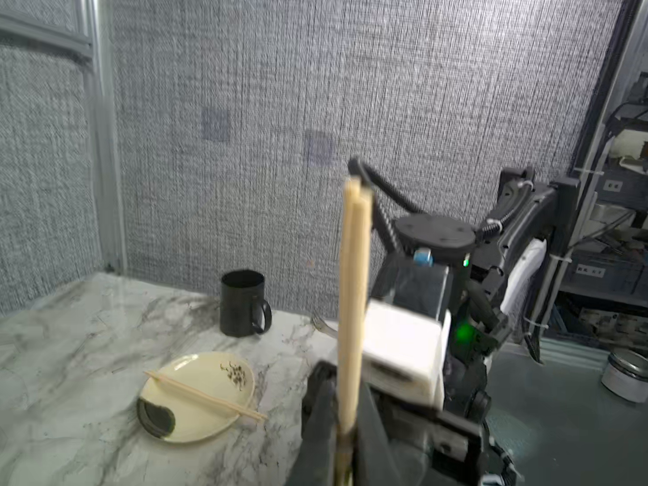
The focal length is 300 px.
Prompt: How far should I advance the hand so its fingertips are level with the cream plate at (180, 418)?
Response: 0.175 metres

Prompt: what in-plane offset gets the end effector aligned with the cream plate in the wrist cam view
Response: left 0.202 metres, then down 0.292 metres

